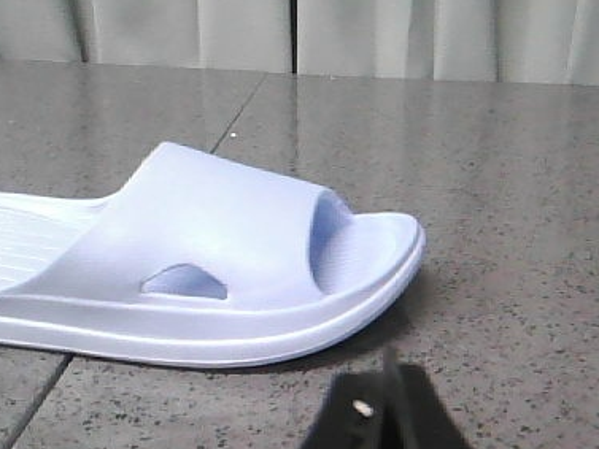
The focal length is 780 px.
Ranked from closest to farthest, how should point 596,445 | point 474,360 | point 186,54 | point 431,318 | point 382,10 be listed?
1. point 596,445
2. point 474,360
3. point 431,318
4. point 382,10
5. point 186,54

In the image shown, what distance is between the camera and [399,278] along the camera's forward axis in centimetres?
30.6

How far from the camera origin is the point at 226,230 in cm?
30.3

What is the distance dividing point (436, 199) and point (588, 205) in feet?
0.288

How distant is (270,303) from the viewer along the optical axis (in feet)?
0.955

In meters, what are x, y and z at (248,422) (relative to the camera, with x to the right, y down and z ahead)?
(-0.017, 0.067, 0.268)

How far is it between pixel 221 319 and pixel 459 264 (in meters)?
0.136

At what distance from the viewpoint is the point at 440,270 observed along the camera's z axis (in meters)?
0.369

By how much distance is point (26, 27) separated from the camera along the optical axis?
754 mm

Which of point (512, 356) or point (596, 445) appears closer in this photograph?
point (596, 445)

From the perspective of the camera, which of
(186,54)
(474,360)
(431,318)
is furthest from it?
(186,54)

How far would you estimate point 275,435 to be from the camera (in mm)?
261

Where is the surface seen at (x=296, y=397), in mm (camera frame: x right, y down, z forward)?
(-1, 62, 281)

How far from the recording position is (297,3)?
72.0 cm

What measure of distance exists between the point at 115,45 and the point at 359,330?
1.717ft

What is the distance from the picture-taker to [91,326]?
0.300m

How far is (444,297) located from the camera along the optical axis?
1.132 ft

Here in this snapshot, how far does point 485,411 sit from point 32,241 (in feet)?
0.655

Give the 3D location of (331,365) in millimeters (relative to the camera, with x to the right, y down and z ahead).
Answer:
(12, 54, 298)

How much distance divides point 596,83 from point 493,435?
1.738ft

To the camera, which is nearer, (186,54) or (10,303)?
(10,303)

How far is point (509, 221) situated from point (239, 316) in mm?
194

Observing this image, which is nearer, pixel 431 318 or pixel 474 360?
pixel 474 360
